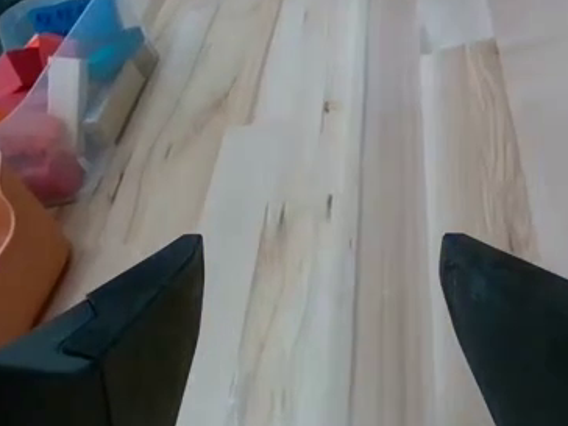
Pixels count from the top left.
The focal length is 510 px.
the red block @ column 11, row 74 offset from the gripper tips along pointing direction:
31.8 centimeters
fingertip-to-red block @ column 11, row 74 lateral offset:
left: 22.7 centimeters
